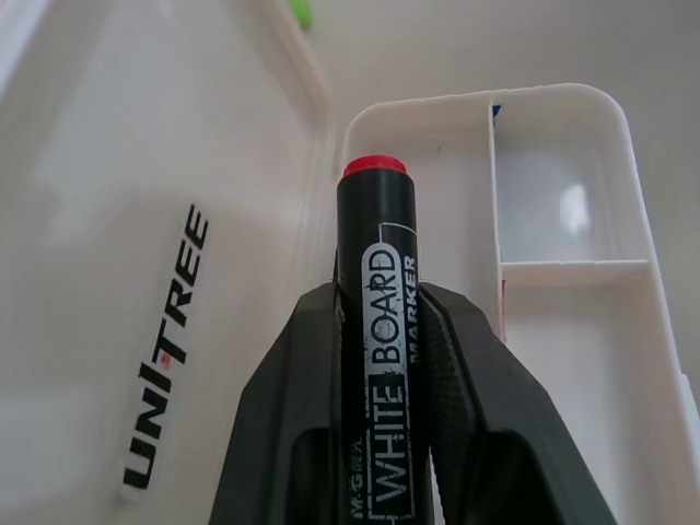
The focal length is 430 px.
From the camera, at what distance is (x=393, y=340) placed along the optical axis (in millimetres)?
83

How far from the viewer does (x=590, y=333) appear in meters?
0.131

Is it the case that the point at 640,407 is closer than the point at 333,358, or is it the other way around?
the point at 333,358

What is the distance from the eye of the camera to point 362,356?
0.272ft

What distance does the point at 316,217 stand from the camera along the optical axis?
0.169 meters

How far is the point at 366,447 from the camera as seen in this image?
78mm

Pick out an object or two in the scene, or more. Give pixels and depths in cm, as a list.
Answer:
- red marker [377, 329]: 8.4 cm

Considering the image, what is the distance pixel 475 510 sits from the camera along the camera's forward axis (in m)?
0.064

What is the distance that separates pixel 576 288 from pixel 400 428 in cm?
8.8

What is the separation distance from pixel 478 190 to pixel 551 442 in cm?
10.6

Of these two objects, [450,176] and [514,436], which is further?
[450,176]

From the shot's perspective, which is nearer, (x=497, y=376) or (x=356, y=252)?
(x=497, y=376)

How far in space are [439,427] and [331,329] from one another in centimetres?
2.5

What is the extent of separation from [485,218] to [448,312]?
78mm

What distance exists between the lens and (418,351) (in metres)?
0.085

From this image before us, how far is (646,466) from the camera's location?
0.375 ft

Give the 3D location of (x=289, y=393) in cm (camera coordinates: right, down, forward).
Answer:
(-0.9, 1.9, 6.2)

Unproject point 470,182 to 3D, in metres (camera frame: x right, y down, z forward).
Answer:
(0.042, -0.029, 0.152)
